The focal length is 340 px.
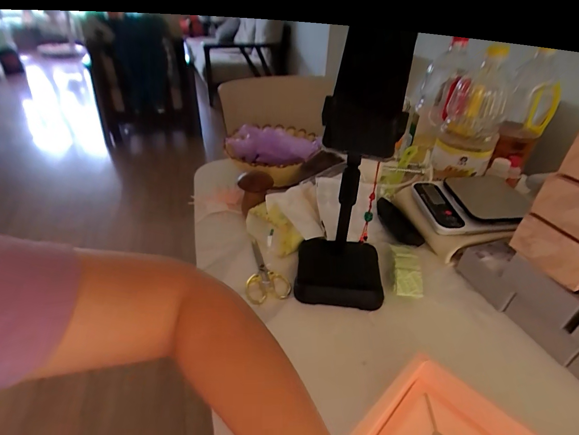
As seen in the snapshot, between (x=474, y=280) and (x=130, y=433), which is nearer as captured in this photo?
(x=474, y=280)

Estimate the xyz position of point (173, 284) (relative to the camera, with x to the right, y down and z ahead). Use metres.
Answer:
(-0.098, 0.056, 0.284)

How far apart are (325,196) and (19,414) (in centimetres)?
116.6

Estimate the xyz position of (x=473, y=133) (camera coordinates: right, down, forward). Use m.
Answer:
(0.334, -0.152, 0.609)

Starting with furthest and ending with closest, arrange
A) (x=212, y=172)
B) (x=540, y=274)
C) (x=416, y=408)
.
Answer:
(x=212, y=172) → (x=540, y=274) → (x=416, y=408)

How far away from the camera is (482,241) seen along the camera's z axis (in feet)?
1.654

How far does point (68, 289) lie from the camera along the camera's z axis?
0.761 ft

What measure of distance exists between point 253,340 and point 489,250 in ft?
1.232

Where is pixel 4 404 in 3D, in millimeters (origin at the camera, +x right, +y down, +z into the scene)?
(-851, 557, 1002)

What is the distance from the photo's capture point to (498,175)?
63.4 centimetres

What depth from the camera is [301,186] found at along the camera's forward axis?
55.9 cm

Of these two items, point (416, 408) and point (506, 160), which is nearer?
point (416, 408)

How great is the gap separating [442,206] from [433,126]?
23.9 centimetres

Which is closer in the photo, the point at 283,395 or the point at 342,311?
the point at 283,395

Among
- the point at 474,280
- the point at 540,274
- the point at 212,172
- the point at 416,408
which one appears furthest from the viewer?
the point at 212,172

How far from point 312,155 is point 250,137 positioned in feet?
0.527

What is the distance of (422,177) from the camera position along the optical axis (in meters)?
0.623

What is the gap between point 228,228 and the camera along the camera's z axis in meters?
0.596

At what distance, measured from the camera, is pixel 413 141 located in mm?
728

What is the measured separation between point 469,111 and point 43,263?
658 mm

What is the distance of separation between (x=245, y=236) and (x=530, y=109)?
582 mm

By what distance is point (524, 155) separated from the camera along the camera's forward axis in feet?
2.098

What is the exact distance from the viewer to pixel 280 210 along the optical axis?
20.25 inches
